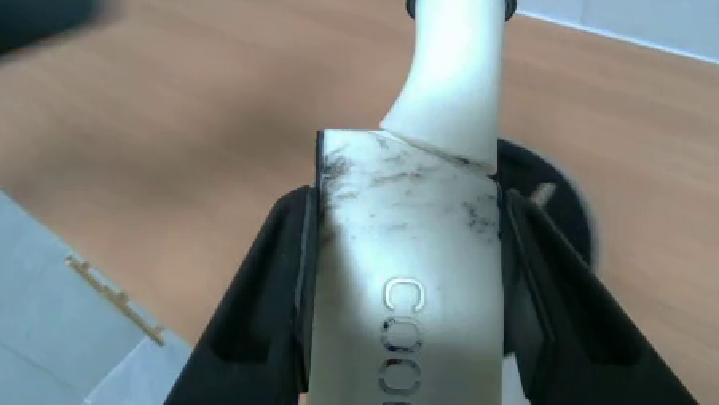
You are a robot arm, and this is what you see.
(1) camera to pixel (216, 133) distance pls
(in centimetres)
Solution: 64.6
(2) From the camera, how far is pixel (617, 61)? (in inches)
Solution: 25.0
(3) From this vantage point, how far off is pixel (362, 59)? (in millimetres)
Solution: 708
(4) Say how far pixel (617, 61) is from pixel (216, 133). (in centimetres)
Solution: 49.8
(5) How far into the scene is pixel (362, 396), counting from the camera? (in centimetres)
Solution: 10.9
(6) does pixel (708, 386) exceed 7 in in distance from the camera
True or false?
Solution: True
